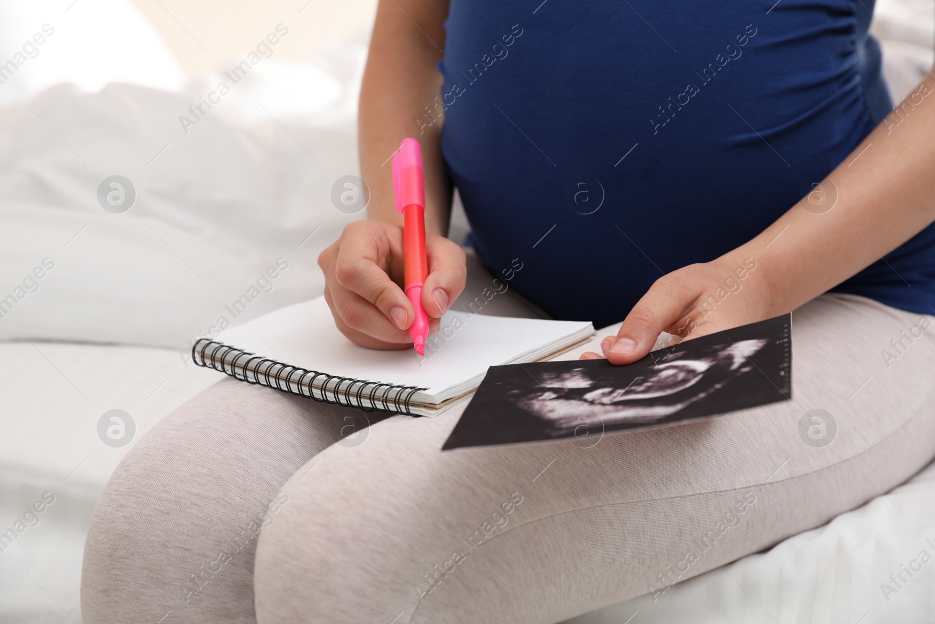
- size winner the notebook spiral binding or the ultrasound photo: ultrasound photo
- sensor-to-pink marker cap distance (inches): 25
- max dimension of the pink marker (inches): 6
- physical length of the pink marker cap (inches): 2
- farthest of the ultrasound photo and the pink marker: pink marker
